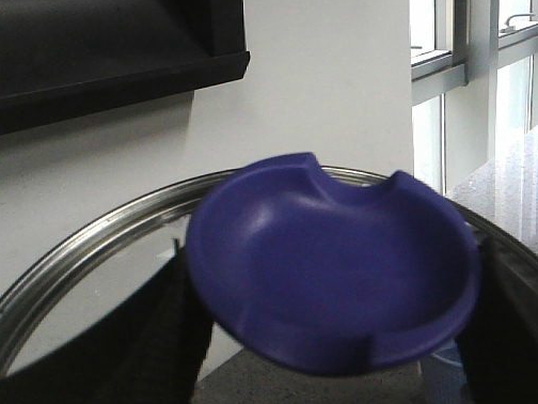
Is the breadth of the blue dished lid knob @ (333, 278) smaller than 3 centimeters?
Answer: no
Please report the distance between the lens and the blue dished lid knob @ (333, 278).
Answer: 4.3 inches
